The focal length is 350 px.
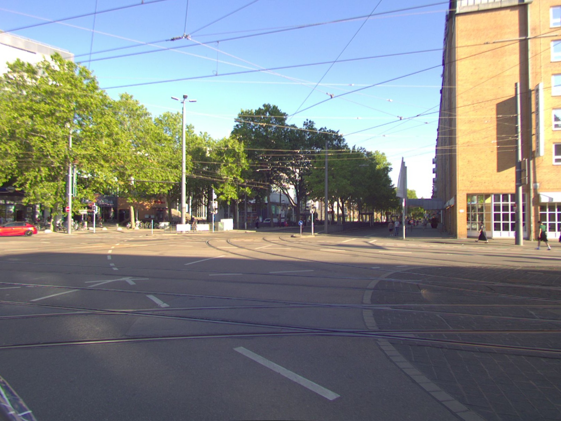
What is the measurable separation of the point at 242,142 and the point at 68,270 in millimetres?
37632

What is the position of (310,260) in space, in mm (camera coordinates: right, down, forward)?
(1153, 1891, 13598)

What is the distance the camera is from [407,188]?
4271 centimetres

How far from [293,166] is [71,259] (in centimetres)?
5038

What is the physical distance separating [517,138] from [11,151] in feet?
157

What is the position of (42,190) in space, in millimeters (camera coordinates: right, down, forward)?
(-26614, -2160, 38638)

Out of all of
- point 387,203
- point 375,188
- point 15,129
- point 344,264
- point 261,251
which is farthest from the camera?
point 387,203

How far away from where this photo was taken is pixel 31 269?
1068 cm

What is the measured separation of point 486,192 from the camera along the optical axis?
30.1m

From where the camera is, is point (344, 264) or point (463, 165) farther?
point (463, 165)

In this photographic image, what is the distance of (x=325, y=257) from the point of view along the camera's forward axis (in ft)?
48.5

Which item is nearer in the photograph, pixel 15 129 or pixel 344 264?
pixel 344 264

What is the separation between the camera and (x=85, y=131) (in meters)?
42.8

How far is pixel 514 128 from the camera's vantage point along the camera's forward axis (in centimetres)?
2969

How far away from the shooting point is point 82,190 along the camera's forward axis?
44.1m

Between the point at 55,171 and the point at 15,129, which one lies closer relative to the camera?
the point at 15,129

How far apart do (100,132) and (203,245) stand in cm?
2721

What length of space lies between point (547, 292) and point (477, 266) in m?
4.62

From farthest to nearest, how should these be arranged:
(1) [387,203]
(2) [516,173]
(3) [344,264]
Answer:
(1) [387,203] → (2) [516,173] → (3) [344,264]

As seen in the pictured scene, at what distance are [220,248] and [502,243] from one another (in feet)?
75.0

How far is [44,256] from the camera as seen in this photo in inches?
573

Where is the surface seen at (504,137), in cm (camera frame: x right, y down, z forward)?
(1887, -600, 2985)

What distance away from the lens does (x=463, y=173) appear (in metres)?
30.5
